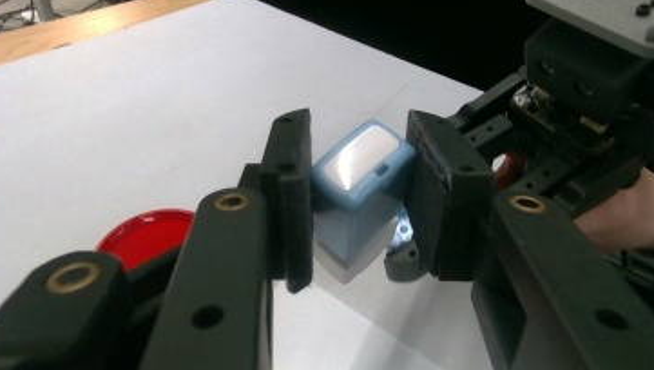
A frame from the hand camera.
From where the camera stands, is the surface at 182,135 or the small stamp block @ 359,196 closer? The small stamp block @ 359,196, it seems.
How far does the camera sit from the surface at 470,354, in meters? Close to 0.228 meters.
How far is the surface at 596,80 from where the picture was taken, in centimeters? Looks like 14.4 centimeters.
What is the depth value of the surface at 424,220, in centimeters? Around 9.5 centimeters.
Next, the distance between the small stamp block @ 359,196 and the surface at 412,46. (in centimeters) Just about 76.9 centimeters.
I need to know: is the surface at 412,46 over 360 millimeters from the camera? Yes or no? Yes
